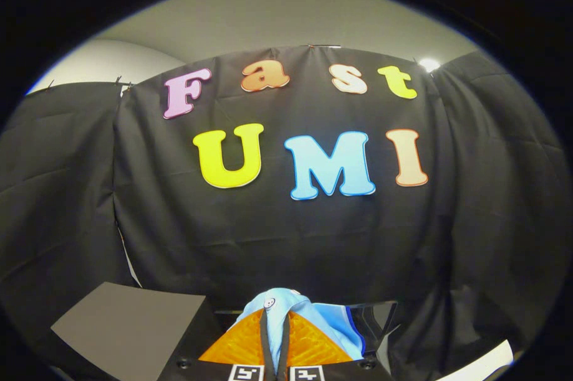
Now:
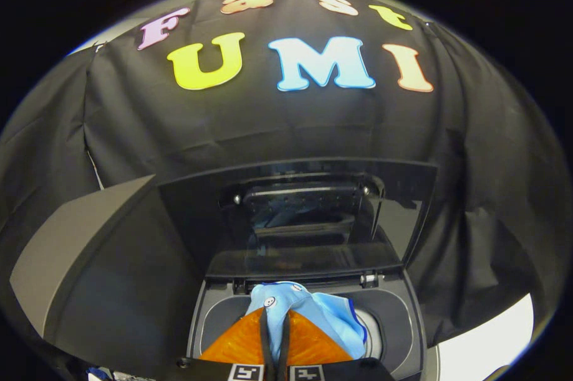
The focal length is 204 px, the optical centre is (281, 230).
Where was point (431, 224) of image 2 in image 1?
[422, 301]
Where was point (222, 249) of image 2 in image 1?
hidden
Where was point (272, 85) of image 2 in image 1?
[286, 191]
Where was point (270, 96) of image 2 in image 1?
[284, 203]
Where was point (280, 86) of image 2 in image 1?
[293, 195]
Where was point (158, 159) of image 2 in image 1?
[183, 248]
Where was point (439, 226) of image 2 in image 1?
[429, 302]
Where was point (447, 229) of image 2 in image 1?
[435, 304]
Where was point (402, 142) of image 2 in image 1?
[395, 240]
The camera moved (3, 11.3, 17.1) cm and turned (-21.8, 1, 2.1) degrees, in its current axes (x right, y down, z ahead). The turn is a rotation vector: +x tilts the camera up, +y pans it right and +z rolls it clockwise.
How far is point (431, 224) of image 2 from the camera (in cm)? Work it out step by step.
Same point in image 1: (422, 301)
Lens distortion: too large to triangulate
Estimated depth: about 89.0 cm
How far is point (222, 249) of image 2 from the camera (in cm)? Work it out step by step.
Same point in image 1: hidden, so can't triangulate
Estimated depth: about 29.8 cm
